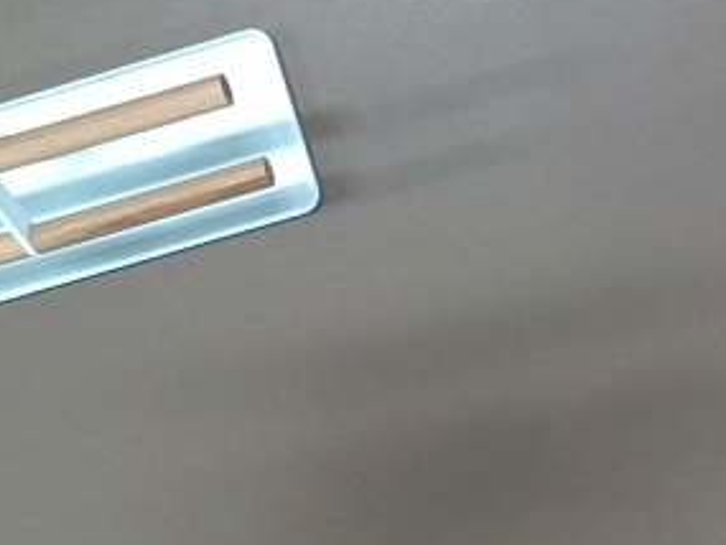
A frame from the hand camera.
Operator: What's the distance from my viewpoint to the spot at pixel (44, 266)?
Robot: 0.593 metres
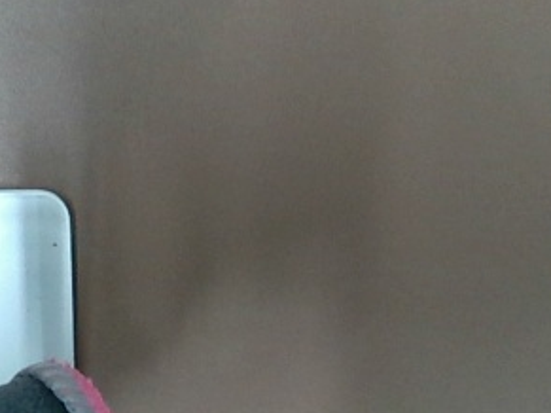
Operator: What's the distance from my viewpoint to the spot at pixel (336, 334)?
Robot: 0.295 metres
